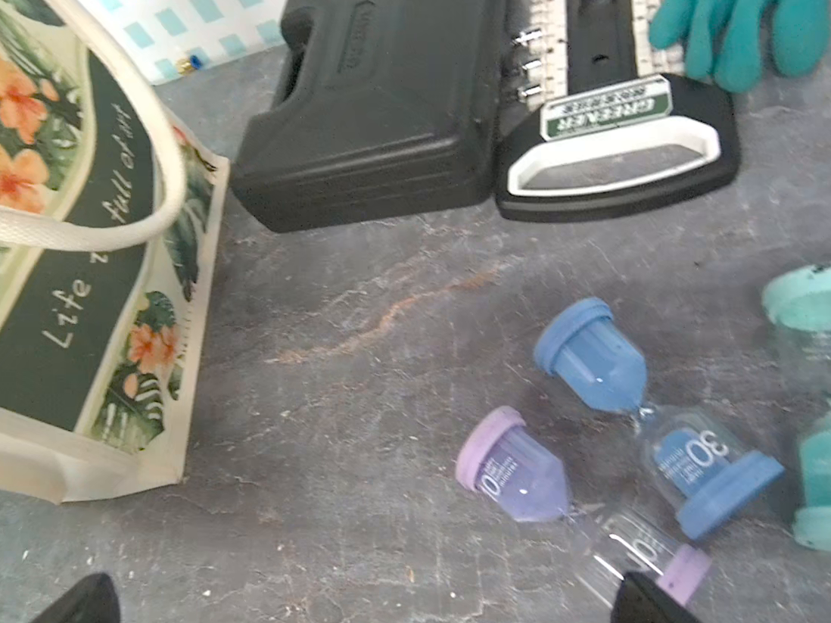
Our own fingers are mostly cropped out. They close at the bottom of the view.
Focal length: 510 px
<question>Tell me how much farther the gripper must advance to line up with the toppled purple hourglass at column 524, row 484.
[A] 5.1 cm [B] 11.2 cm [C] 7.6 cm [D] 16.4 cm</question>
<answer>[B]</answer>
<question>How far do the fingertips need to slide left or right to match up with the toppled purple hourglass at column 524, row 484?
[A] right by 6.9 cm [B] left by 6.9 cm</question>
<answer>[A]</answer>
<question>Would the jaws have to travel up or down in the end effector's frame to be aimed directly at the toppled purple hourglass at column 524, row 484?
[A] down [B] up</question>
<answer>[A]</answer>
